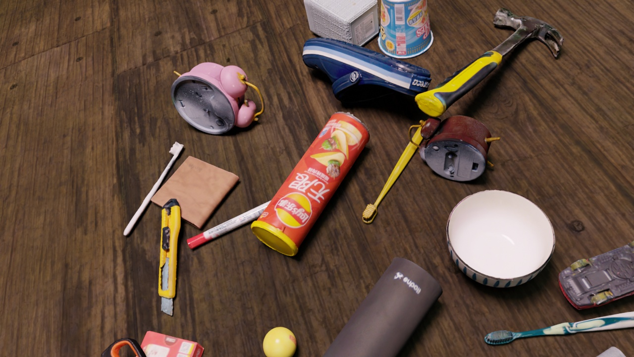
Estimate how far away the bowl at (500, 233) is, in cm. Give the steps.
Opposite edges: (446, 238), (555, 238)
Actual size across the line of sight: about 13.0 cm
Size in the image = 555 - 446 = 109 px
Focal length: about 450 px
Depth = focal length * actual size / size in the image = 450 * 13.0 / 109 = 53.7 cm
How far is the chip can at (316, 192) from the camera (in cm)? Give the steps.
Opposite edges: (354, 115), (267, 246)
Actual size across the line of sight: about 22.4 cm
Size in the image = sqrt((354 - 267)^2 + (246 - 115)^2) = 157 px
Depth = focal length * actual size / size in the image = 450 * 22.4 / 157 = 64.2 cm
